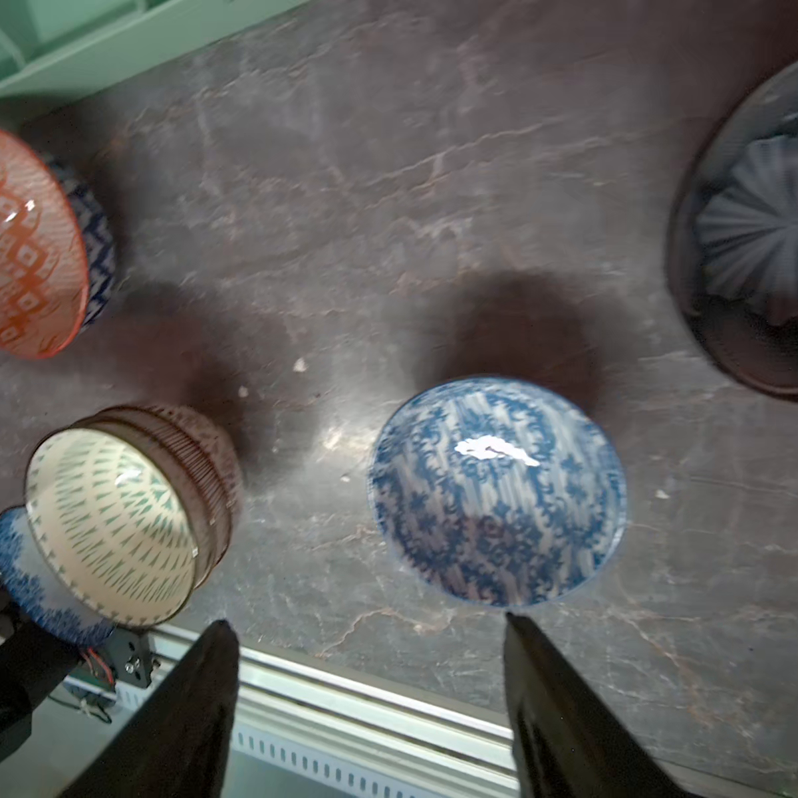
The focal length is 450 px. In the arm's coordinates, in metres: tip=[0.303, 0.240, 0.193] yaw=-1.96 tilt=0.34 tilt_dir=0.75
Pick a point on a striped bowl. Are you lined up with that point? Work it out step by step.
Striped bowl: pixel (203, 447)
Going straight down, the gripper lands at: (459, 394)
Gap right in the image ≈ -0.135 m
Gap up in the image ≈ -0.030 m
Image right, in the arm's axes = (cos(yaw), sin(yaw)) = (cos(-1.96), sin(-1.96)) = (-0.379, -0.925)
Image up, in the arm's axes = (-sin(yaw), cos(yaw)) = (0.925, -0.379)
Move = gap right · image right + gap up · image up = -0.135 · (-0.379, -0.925) + (-0.030) · (0.925, -0.379) = (0.023, 0.136) m
New position = tip + move = (0.303, 0.240) + (0.023, 0.136) = (0.326, 0.376) m
Distance to move = √(0.023² + 0.136²) = 0.138 m
Lined up (within 0.02 m)? 0.138 ≥ 0.02, so no
